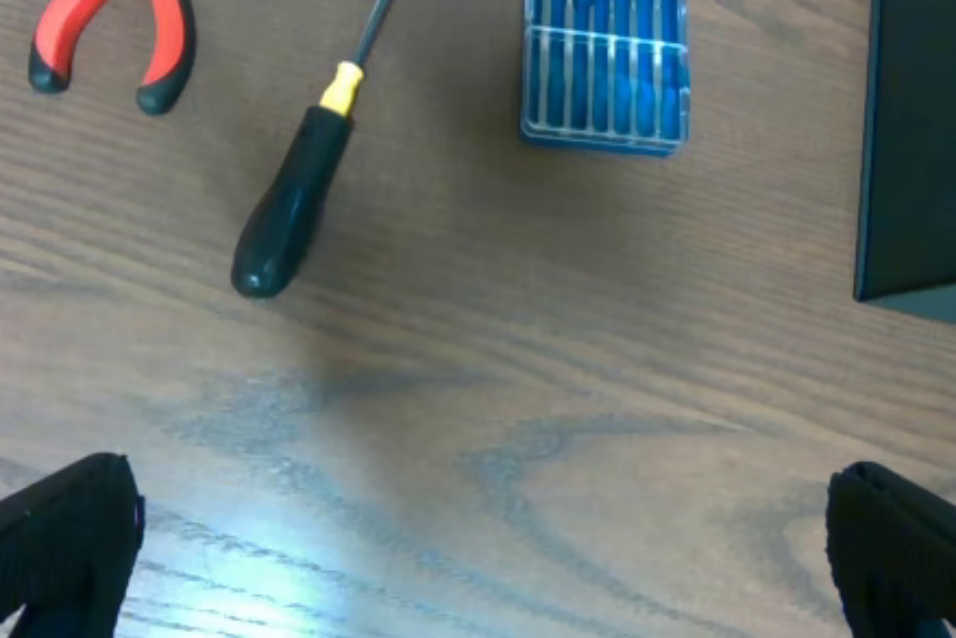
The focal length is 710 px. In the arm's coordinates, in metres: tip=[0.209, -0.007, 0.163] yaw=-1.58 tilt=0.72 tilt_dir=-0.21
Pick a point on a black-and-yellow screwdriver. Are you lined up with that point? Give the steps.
Black-and-yellow screwdriver: pixel (308, 201)
Going straight down, the gripper lands at: (405, 449)
Gap right in the image ≈ -0.041 m
Gap up in the image ≈ 0.091 m
Image right, in the arm's axes = (cos(yaw), sin(yaw)) = (cos(-1.58), sin(-1.58)) = (-0.009, -1.000)
Image up, in the arm's axes = (-sin(yaw), cos(yaw)) = (1.000, -0.009)
Move = gap right × image right + gap up × image up = -0.041 × (-0.009, -1.000) + 0.091 × (1.000, -0.009) = (0.091, 0.040) m
Goal = tip + move = (0.209, -0.007) + (0.091, 0.040) = (0.300, 0.033) m
Length of the move = √(0.091² + 0.040²) = 0.099 m
Lined up (within 0.02 m)? 0.099 ≥ 0.02, so no
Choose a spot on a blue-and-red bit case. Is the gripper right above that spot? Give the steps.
Blue-and-red bit case: pixel (606, 5)
Going straight down, the gripper lands at: (405, 449)
Gap right in the image ≈ 0.080 m
Gap up in the image ≈ 0.188 m
Image right, in the arm's axes = (cos(yaw), sin(yaw)) = (cos(-1.58), sin(-1.58)) = (-0.009, -1.000)
Image up, in the arm's axes = (-sin(yaw), cos(yaw)) = (1.000, -0.009)
Move = gap right × image right + gap up × image up = 0.080 × (-0.009, -1.000) + 0.188 × (1.000, -0.009) = (0.187, -0.082) m
Goal = tip + move = (0.209, -0.007) + (0.187, -0.082) = (0.396, -0.089) m
Length of the move = √(0.187² + (-0.082)²) = 0.204 m
Lined up (within 0.02 m)? 0.204 ≥ 0.02, so no
